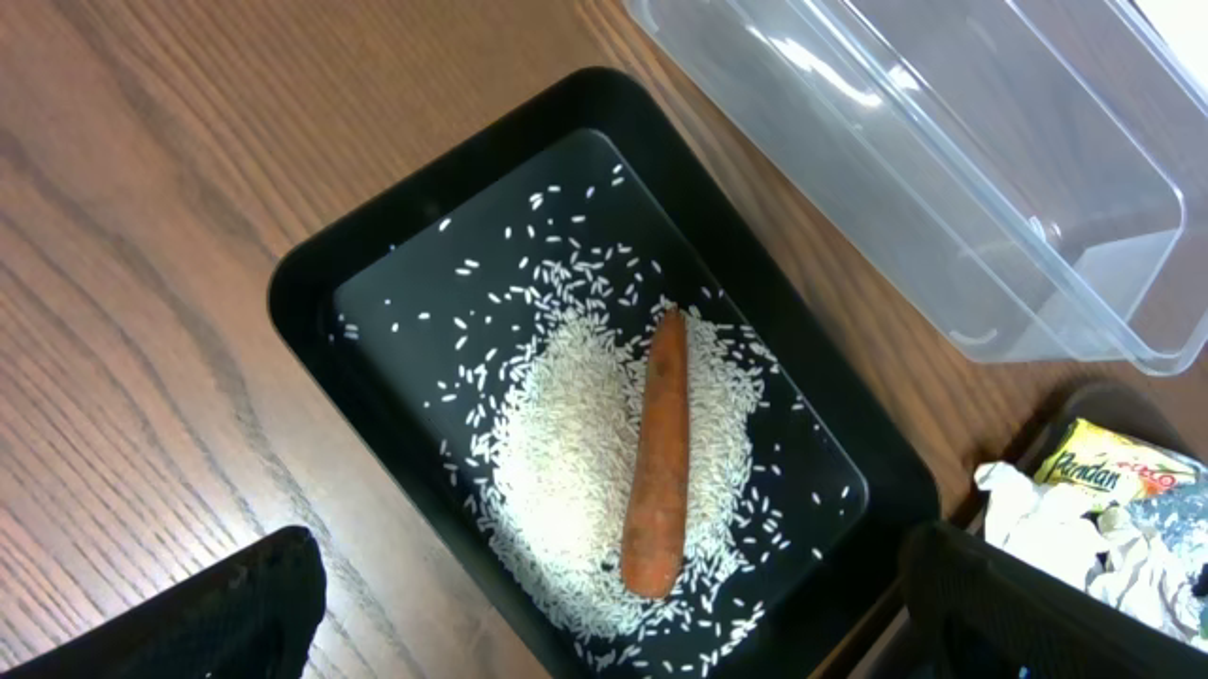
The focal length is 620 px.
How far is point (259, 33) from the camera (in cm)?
28.0
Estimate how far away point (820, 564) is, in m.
0.309
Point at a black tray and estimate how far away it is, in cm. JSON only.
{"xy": [589, 134], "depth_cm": 30.6}
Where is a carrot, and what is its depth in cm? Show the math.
Pixel: (655, 515)
Endpoints: (647, 597), (676, 311)
Size in the image = sqrt((676 - 647)^2 + (597 - 311)^2) = 287 px
True size: about 13.0 cm
Depth = focal length * true size / size in the image = 620 * 13.0 / 287 = 28.1 cm
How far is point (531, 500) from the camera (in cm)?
27.8
